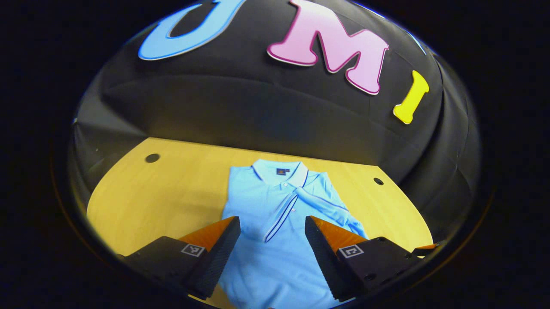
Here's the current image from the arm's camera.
Please compare the light blue shirt at pixel (275, 215) and the surface at (329, 246) and say which is nearer to the camera. Answer in JSON. -> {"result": "surface at (329, 246)"}
Which one is closer to the lens, the wooden table at pixel (172, 193) or the surface at (258, 142), in this image? Answer in JSON. -> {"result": "wooden table at pixel (172, 193)"}
Range to the surface at (344, 128)? (in inches) Answer in JSON. -> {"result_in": 15.7}
Work out whether the surface at (279, 195) or the surface at (265, 167) is the more distant one. Answer in JSON. -> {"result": "surface at (265, 167)"}
I'm trying to figure out if the surface at (280, 178) or the surface at (368, 132) is closer to the camera. Which? Answer in JSON. -> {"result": "surface at (280, 178)"}
